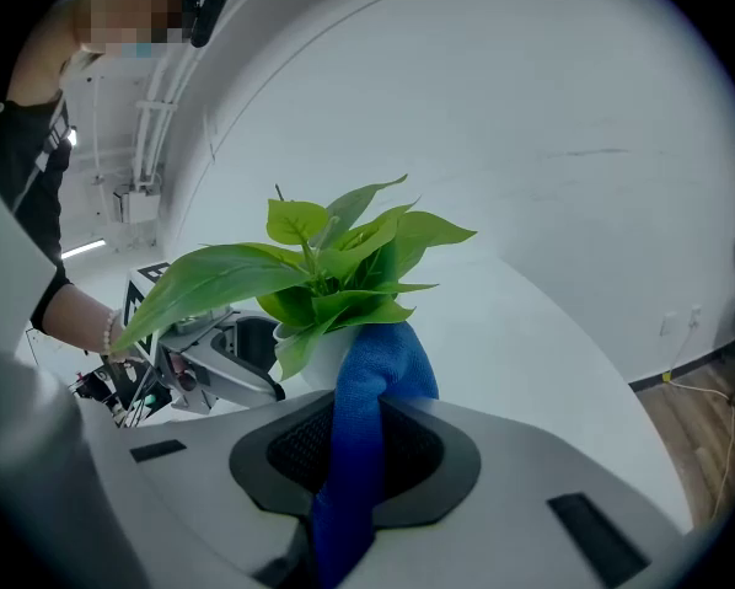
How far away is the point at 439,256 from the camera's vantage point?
2.123 ft

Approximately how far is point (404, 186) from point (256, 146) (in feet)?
3.18

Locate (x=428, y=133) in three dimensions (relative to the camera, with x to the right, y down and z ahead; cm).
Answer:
(21.0, -55.3, 50.6)

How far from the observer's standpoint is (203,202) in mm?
1325

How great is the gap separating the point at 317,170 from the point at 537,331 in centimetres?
93.5

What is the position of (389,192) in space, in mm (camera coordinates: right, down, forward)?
(81, -384, 647)

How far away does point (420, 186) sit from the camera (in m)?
0.59

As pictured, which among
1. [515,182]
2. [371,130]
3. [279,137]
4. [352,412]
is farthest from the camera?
[279,137]

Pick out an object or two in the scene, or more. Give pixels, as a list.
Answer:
- blue cloth (365,406)

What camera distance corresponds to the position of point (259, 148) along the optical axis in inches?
32.84

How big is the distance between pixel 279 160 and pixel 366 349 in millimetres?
1123

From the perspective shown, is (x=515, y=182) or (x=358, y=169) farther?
(x=358, y=169)

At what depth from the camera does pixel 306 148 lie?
0.72m

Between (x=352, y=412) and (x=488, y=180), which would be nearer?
(x=352, y=412)

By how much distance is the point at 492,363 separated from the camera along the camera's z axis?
0.20 metres

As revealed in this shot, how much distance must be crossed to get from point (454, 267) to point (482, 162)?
0.37 meters

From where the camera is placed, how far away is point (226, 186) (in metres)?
1.08

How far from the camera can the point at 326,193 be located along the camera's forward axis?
2.499 feet
